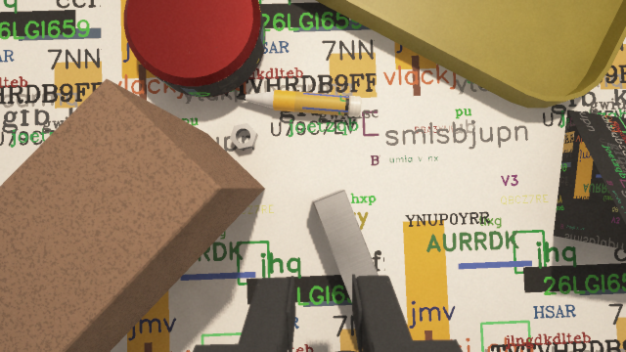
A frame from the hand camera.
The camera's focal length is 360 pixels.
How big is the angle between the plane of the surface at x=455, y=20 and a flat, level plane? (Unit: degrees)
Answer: 0 degrees
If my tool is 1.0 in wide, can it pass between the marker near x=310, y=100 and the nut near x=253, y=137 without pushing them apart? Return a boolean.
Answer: False
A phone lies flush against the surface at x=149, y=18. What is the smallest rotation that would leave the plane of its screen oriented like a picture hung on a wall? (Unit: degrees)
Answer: 90 degrees
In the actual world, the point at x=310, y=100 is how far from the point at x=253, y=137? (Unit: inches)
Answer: 1.8 in
